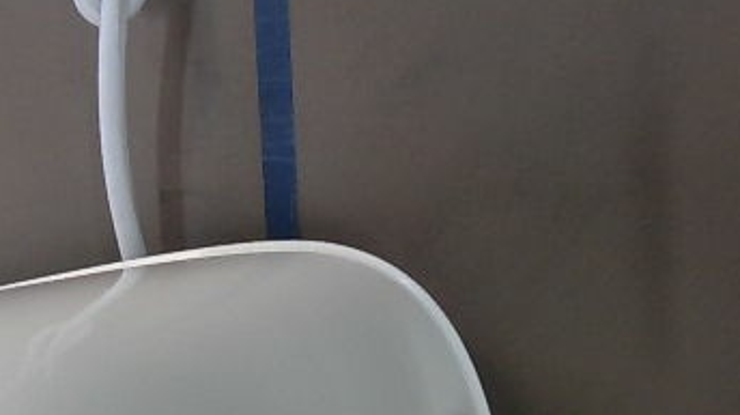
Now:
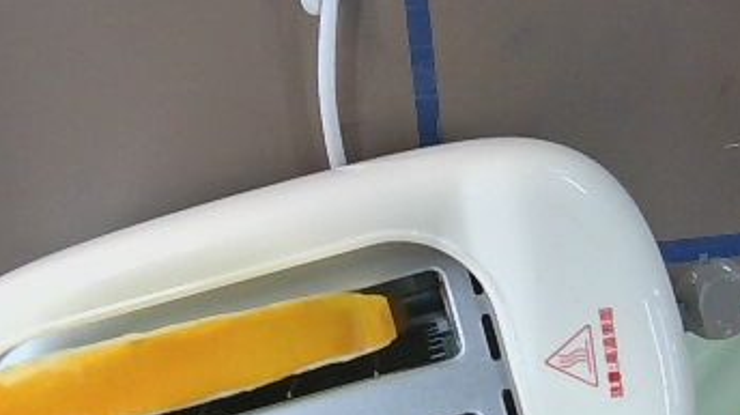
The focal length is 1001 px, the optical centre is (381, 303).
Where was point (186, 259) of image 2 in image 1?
out of view
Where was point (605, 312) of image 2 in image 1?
out of view
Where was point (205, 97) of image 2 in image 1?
out of view
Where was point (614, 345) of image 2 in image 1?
out of view
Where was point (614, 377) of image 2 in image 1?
out of view
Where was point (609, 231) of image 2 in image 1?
out of view
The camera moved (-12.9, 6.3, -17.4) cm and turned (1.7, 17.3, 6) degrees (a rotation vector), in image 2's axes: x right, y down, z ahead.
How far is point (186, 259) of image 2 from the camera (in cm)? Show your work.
Match in image 1: out of view, so can't triangulate
Depth ~ 27.0 cm
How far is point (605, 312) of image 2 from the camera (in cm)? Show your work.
Match in image 1: out of view, so can't triangulate
Depth ~ 26.9 cm
